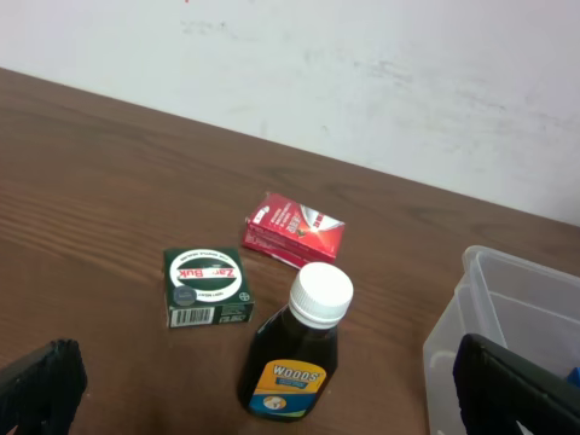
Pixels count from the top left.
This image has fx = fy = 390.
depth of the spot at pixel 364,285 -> I'd say 38.4 centimetres.
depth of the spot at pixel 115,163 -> I'd say 44.3 centimetres.
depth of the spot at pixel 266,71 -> I'd say 53.9 centimetres.
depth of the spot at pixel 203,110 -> I'd say 57.8 centimetres.
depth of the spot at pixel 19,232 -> I'd say 31.6 centimetres.
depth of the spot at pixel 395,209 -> I'd say 53.1 centimetres.
